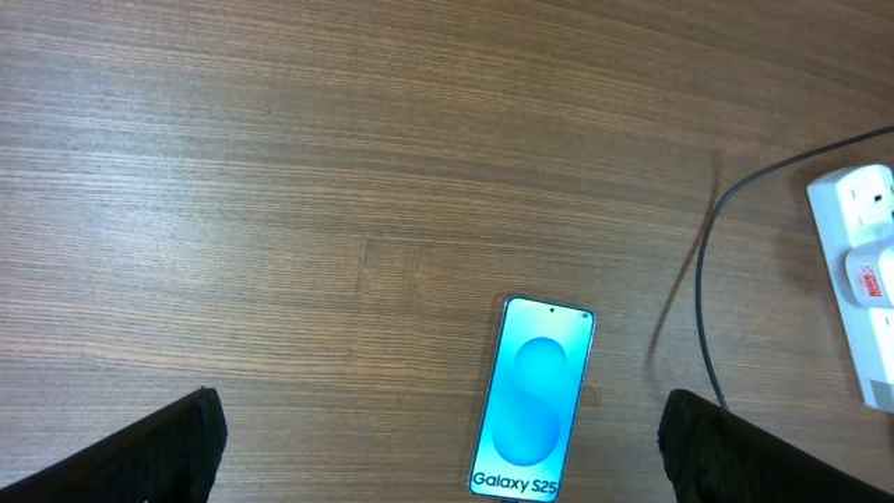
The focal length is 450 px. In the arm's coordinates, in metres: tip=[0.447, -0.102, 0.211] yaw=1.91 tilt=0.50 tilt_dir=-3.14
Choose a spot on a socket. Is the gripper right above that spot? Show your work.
Socket: at (852, 193)
Going straight down, the gripper lands at: (389, 304)
Offset right in the picture ≈ 0.359 m
Offset up in the picture ≈ 0.085 m
Picture right, in the arm's axes = (cos(yaw), sin(yaw)) = (cos(1.91), sin(1.91)) = (-0.333, 0.943)
Picture up, in the arm's axes = (-sin(yaw), cos(yaw)) = (-0.943, -0.333)
Move = offset right × picture right + offset up × picture up = 0.359 × (-0.333, 0.943) + 0.085 × (-0.943, -0.333) = (-0.200, 0.310) m
Target = tip + move = (0.447, -0.102) + (-0.200, 0.310) = (0.247, 0.208) m
Distance to move = √((-0.200)² + 0.310²) = 0.369 m
Lined up (within 0.02 m)? 0.369 ≥ 0.02, so no
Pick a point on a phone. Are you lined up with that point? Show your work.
Phone: at (548, 330)
Going straight down, the gripper lands at: (389, 304)
Offset right in the picture ≈ 0.114 m
Offset up in the picture ≈ -0.020 m
Picture right, in the arm's axes = (cos(yaw), sin(yaw)) = (cos(1.91), sin(1.91)) = (-0.333, 0.943)
Picture up, in the arm's axes = (-sin(yaw), cos(yaw)) = (-0.943, -0.333)
Move = offset right × picture right + offset up × picture up = 0.114 × (-0.333, 0.943) + (-0.020) × (-0.943, -0.333) = (-0.019, 0.114) m
Target = tip + move = (0.447, -0.102) + (-0.019, 0.114) = (0.428, 0.012) m
Distance to move = √((-0.019)² + 0.114²) = 0.116 m
Lined up (within 0.02 m)? 0.116 ≥ 0.02, so no
